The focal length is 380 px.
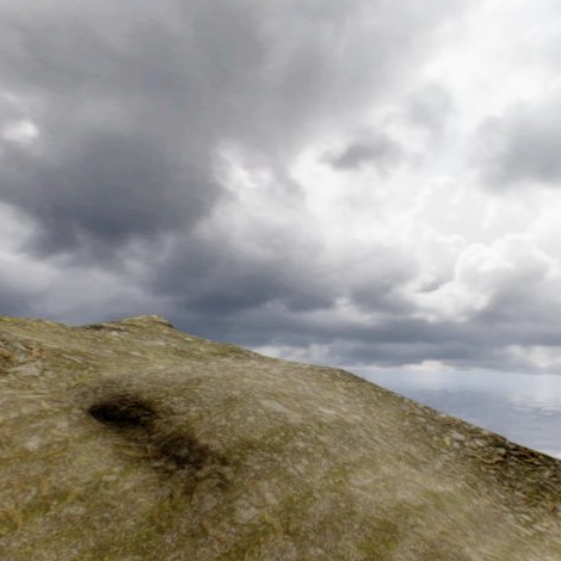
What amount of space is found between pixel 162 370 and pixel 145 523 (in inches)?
466

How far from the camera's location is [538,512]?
21.9 metres

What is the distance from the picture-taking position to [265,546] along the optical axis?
10952 millimetres

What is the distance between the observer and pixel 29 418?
1761cm

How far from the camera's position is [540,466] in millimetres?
26042

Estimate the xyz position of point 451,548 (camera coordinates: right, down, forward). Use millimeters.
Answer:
(5581, 8768, 11571)

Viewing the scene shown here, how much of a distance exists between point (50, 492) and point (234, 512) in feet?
20.2

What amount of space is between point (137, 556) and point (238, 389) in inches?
397

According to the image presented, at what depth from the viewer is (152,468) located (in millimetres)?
14590

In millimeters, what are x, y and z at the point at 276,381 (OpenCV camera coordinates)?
(-160, 7213, 26370)

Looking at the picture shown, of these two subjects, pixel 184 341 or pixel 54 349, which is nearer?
pixel 54 349

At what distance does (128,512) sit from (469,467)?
22.9m

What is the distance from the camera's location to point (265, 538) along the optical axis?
441 inches

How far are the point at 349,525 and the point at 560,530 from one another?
18.0 meters

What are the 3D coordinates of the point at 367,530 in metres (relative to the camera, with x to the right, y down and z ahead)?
(2.81, 8.10, 11.70)

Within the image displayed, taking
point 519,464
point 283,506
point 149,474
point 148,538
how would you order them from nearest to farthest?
point 148,538 → point 283,506 → point 149,474 → point 519,464

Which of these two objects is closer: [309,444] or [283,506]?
[283,506]

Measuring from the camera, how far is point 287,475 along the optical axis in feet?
47.2

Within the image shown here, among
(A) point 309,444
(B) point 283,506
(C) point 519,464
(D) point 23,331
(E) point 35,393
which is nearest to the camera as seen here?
(B) point 283,506

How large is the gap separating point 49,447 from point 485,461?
89.0 feet

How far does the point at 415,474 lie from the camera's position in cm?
1874

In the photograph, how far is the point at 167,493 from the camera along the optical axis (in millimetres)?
13043

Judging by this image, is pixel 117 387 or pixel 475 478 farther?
pixel 475 478
